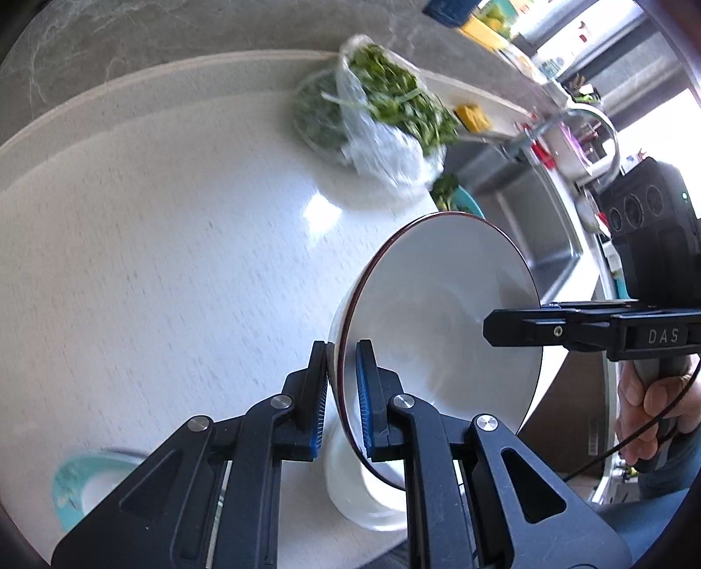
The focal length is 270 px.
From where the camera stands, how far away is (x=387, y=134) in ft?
0.860

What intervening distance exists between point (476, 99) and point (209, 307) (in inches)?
29.64

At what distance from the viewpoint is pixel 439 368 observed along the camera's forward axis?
6.53 inches

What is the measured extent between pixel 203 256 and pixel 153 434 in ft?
0.594

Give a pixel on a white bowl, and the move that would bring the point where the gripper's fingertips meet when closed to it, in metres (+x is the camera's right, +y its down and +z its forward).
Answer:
[438,314], offset (0.061, -0.017, 0.036)

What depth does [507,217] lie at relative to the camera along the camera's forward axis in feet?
3.085

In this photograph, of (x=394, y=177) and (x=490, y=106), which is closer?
(x=394, y=177)

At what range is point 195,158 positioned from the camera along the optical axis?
0.828 ft

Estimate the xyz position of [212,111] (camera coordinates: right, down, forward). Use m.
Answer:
(-0.171, -0.228, 0.270)

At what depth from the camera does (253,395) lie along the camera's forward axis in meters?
0.229

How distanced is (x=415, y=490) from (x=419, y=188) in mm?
340

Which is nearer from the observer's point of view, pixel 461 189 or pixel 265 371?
pixel 265 371

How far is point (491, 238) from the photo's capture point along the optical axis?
152 millimetres

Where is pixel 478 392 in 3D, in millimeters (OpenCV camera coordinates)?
(95, 75, 166)

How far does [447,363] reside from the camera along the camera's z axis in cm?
16.8

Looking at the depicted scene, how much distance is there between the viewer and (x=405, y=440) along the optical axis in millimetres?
67

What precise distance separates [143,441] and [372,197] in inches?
15.16

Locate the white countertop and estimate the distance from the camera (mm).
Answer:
[154, 263], 215 mm

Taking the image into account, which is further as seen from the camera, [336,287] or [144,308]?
[336,287]
